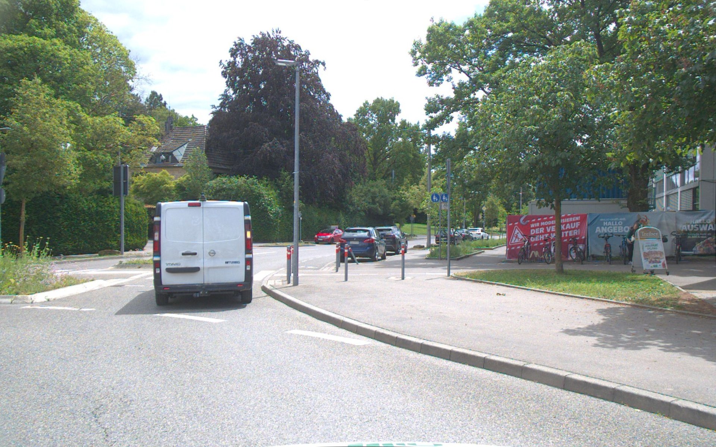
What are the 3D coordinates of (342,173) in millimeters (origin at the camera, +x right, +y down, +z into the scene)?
(-2426, -5020, 67957)

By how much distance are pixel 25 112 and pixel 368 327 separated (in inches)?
897

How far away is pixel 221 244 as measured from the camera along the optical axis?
36.0 ft

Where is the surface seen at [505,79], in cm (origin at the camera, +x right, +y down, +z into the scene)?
(401, -378, 1702)

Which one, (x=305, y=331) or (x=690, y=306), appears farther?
(x=690, y=306)

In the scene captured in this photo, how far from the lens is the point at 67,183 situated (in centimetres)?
2655

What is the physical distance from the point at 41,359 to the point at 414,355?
429 cm

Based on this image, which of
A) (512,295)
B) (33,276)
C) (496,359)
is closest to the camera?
(496,359)

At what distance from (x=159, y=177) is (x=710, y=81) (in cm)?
5202

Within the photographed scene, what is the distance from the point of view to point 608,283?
526 inches

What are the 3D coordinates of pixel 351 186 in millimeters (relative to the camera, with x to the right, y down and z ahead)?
(-1525, -3820, 71490)

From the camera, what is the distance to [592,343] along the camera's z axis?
6.90m

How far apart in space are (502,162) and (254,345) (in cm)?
1238

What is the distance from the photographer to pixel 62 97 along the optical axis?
31705mm

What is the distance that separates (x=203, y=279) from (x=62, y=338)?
2.94 metres

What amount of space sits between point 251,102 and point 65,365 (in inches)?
2347

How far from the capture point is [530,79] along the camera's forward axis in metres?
17.0

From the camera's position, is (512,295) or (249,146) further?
(249,146)

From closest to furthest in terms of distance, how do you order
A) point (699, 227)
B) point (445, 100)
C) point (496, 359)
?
1. point (496, 359)
2. point (699, 227)
3. point (445, 100)

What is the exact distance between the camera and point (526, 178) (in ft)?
55.5

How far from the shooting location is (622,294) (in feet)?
36.8

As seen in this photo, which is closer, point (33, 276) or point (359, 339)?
point (359, 339)

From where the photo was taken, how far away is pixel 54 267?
45.6 ft
